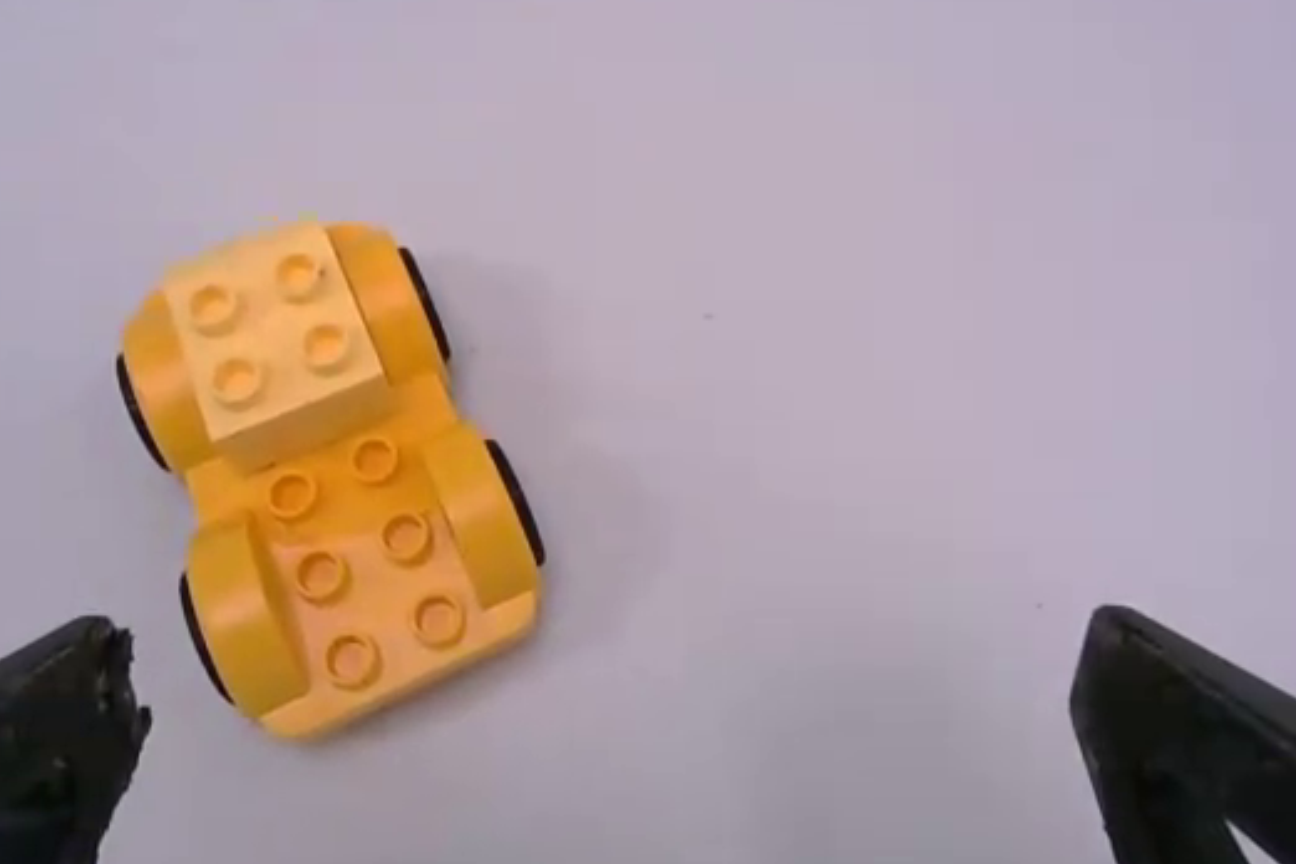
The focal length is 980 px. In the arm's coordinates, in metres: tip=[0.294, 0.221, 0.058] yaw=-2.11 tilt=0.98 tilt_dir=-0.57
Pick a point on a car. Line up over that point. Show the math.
Car: pixel (371, 594)
Where the gripper would land: (584, 766)
Offset right in the image ≈ -0.038 m
Offset up in the image ≈ 0.025 m
Image right, in the arm's axes = (cos(yaw), sin(yaw)) = (cos(-2.11), sin(-2.11)) = (-0.513, -0.858)
Image up, in the arm's axes = (-sin(yaw), cos(yaw)) = (0.858, -0.513)
Move = offset right · image right + offset up · image up = -0.038 · (-0.513, -0.858) + 0.025 · (0.858, -0.513) = (0.041, 0.020) m
Goal = tip + move = (0.294, 0.221) + (0.041, 0.020) = (0.335, 0.241) m
Distance to move = √(0.041² + 0.020²) = 0.046 m
Lined up before moving (within 0.02 m)? 0.046 ≥ 0.02, so no
